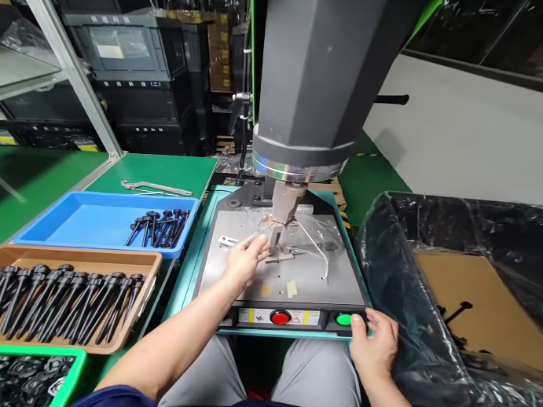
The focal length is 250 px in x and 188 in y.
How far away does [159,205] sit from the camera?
0.72 metres

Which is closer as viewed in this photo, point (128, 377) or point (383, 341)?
point (128, 377)

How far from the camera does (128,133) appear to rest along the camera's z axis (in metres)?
1.40

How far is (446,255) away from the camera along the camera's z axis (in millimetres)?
945

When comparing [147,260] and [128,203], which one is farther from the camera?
[128,203]

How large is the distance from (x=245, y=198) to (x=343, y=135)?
0.55m

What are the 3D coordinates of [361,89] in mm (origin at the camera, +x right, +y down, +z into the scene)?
(89, -151, 272)

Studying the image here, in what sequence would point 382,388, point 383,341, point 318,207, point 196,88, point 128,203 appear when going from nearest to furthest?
point 382,388 → point 383,341 → point 128,203 → point 318,207 → point 196,88

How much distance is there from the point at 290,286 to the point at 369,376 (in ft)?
0.77

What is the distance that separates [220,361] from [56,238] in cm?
57.5

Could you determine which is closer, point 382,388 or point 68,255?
point 382,388

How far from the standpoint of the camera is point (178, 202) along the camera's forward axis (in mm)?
714

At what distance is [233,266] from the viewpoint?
0.42 m

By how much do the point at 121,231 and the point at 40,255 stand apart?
19.0 cm

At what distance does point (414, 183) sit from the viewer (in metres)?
2.17

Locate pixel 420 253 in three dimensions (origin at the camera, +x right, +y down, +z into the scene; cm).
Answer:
(53.6, 24.2, 92.0)

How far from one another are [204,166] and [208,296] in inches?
34.92

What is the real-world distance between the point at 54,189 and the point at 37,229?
101.9 centimetres

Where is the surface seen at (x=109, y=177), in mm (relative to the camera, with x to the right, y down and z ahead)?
(-713, -146, 1035)

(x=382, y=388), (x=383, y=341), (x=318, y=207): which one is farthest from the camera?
(x=318, y=207)

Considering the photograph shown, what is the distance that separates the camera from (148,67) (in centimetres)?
117.9

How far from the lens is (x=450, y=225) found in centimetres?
85.7

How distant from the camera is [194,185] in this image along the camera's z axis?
1.08 metres
